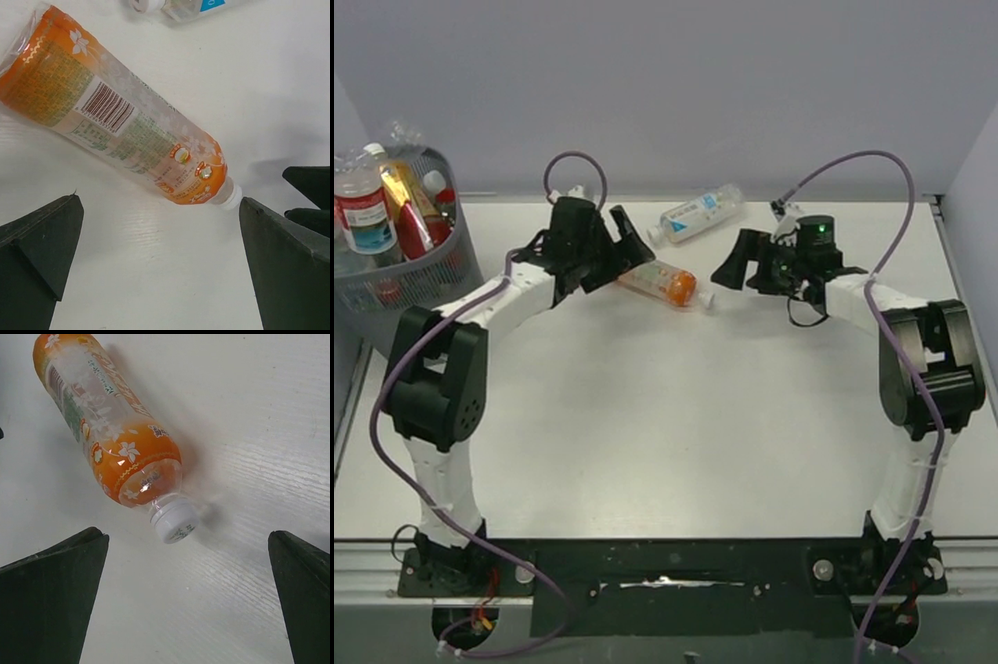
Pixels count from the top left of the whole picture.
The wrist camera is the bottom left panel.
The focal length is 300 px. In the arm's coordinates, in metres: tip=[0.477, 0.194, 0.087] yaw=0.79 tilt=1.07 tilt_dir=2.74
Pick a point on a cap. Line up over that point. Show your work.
Cap: at (174, 521)
Going straight down, the gripper lands at: (245, 530)
Gap right in the image ≈ -0.030 m
Gap up in the image ≈ 0.007 m
Image right, in the arm's axes = (cos(yaw), sin(yaw)) = (cos(0.79), sin(0.79)) = (0.704, 0.710)
Image up, in the arm's axes = (-sin(yaw), cos(yaw)) = (-0.710, 0.704)
Move = gap right * image right + gap up * image up = -0.030 * (0.704, 0.710) + 0.007 * (-0.710, 0.704) = (-0.026, -0.016) m
Goal = tip + move = (0.477, 0.194) + (-0.026, -0.016) = (0.451, 0.178) m
Distance to move = sqrt((-0.026)^2 + (-0.016)^2) = 0.031 m
Lined up before moving (within 0.02 m)? 0.031 >= 0.02, so no
